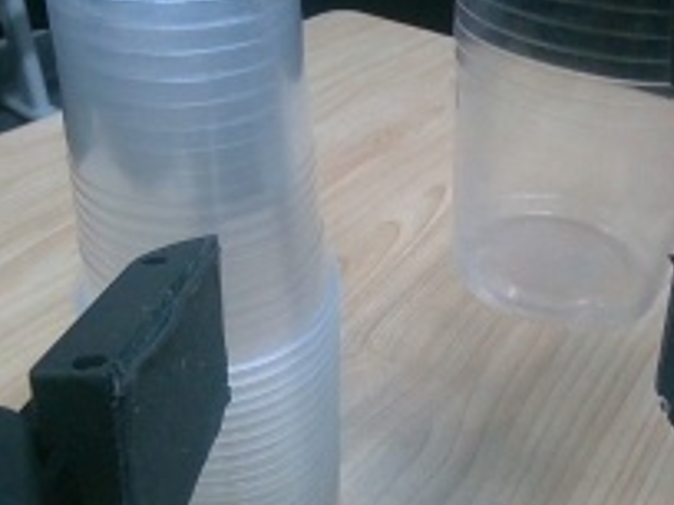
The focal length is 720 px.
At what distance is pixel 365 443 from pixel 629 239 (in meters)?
0.155

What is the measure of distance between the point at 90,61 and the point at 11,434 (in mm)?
93

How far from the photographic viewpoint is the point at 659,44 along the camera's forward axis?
112 mm

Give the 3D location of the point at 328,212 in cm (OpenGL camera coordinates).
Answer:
(-0.4, 2.2, -39.3)

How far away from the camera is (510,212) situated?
143 millimetres

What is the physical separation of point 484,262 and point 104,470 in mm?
98

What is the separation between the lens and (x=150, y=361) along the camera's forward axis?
0.255ft

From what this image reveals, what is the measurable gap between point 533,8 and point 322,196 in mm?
290

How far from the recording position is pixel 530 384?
0.942 feet

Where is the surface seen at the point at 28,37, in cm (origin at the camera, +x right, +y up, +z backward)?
(-69.5, 48.6, -166.3)

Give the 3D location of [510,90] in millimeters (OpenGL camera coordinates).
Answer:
(32, 30, -130)

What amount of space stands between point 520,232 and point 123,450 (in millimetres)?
95

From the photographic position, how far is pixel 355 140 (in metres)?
0.463

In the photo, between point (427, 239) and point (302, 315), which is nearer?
point (302, 315)

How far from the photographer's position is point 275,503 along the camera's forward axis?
0.207m

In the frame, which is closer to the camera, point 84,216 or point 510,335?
point 84,216

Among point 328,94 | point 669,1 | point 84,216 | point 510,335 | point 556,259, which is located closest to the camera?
point 669,1

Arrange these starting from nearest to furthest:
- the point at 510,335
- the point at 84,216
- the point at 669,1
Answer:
the point at 669,1 → the point at 84,216 → the point at 510,335

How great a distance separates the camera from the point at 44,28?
7.096ft

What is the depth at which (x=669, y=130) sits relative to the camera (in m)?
0.120

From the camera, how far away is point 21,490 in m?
0.063

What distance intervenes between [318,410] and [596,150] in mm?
113

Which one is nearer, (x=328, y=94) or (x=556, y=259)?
(x=556, y=259)
